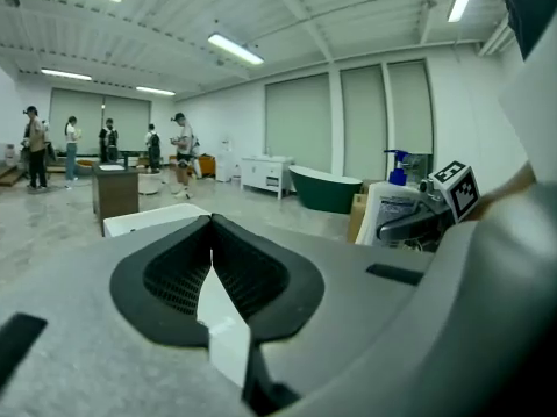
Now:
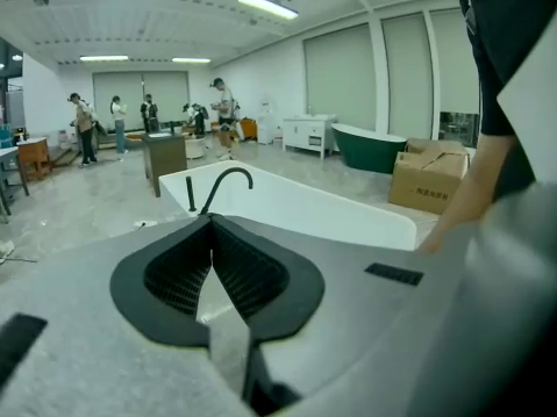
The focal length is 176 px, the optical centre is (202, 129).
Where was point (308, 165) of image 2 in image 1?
[266, 206]
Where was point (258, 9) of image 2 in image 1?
[227, 51]
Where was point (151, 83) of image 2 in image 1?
[112, 108]
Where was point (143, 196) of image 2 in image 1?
[88, 234]
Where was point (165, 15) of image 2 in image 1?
[136, 43]
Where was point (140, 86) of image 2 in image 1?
[99, 110]
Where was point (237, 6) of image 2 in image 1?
[207, 45]
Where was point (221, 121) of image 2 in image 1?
[179, 157]
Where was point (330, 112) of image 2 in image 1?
[288, 154]
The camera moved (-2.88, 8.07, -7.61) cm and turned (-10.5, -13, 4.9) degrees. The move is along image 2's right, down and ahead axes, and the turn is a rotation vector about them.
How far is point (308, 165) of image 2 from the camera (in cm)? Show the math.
Match in image 1: (266, 206)
Lens distortion: too large to triangulate
Estimated depth ≈ 273.8 cm
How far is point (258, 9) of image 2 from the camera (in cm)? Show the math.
Match in image 1: (227, 51)
Lens distortion: too large to triangulate
Estimated depth ≈ 283.1 cm
